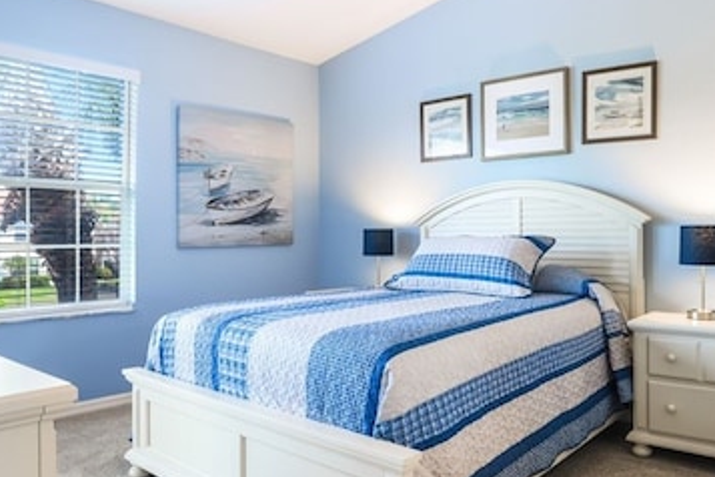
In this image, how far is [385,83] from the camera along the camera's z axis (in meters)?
4.61

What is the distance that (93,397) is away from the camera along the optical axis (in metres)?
3.89

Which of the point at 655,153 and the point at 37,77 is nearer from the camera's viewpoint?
the point at 655,153

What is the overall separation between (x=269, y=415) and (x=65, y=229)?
244cm

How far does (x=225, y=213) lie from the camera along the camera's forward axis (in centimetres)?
447

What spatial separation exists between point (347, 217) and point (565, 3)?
236 cm

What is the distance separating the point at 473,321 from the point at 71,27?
310 cm

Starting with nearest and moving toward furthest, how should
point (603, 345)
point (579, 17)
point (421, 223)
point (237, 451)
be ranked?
point (237, 451), point (603, 345), point (579, 17), point (421, 223)

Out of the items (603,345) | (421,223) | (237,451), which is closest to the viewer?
(237,451)

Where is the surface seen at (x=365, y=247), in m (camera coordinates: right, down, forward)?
(0.08, 0.07, 4.33)

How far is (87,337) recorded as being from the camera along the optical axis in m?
3.88

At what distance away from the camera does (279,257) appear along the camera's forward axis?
15.8ft

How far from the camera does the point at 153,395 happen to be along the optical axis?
104 inches

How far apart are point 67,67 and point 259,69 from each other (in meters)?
1.38

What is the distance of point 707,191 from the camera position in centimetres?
296

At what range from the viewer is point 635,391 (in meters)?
2.77

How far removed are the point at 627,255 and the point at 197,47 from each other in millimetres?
3280

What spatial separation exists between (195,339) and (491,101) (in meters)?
2.51

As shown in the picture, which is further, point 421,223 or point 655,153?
point 421,223

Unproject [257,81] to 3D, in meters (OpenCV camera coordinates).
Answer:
(-0.76, -1.24, 4.69)

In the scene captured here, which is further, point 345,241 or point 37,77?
point 345,241

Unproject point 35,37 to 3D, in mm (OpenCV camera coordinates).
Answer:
(-1834, -1168, 3646)

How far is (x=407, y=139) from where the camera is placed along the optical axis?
176 inches
